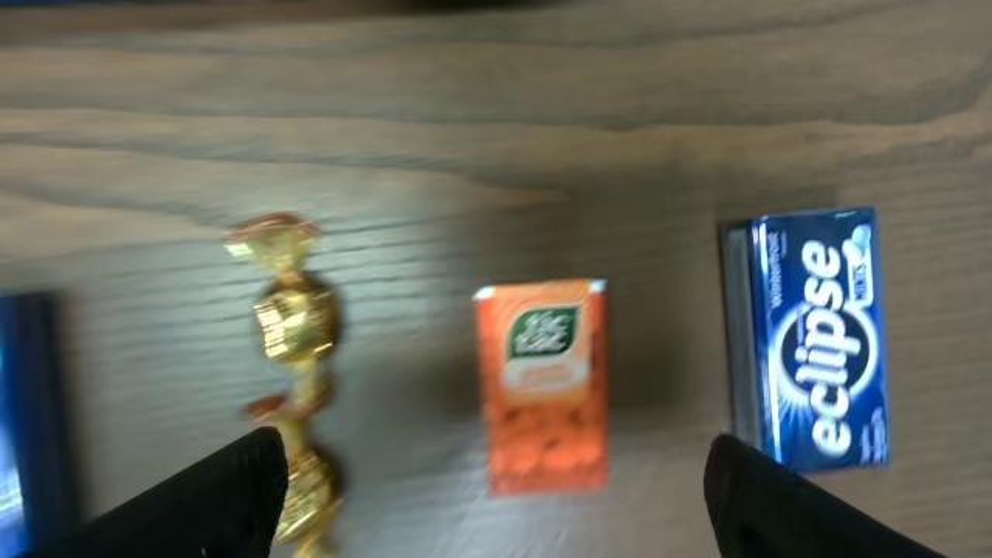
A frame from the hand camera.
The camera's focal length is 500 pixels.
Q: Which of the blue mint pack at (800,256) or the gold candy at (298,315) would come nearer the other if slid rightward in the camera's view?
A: the gold candy
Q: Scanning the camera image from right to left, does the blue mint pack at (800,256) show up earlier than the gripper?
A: yes
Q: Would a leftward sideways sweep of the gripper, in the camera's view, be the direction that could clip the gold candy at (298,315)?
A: yes
